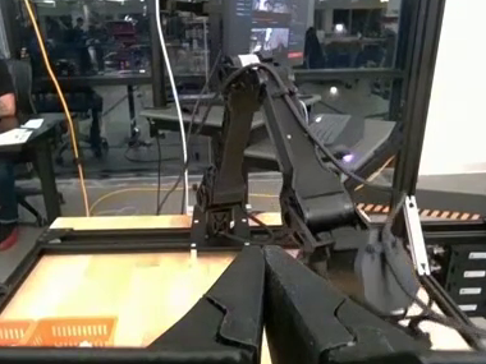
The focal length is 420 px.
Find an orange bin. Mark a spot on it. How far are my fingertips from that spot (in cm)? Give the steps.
Where the fingertips would meet: pixel (263, 265), depth ≈ 11.0 cm
Orange bin: pixel (55, 332), depth ≈ 56.1 cm
Forward = object depth − fingertip depth = 56.1 − 11.0 = 45.1 cm
Right of the fingertips ≈ -24.0 cm
Down from the fingertips ≈ 17.1 cm
Total distance = √(forward² + right² + down²) = √(45.1² + (-24.0)² + 17.1²) = 53.9 cm
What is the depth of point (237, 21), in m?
1.191
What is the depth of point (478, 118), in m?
3.025
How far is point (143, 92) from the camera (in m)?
3.346
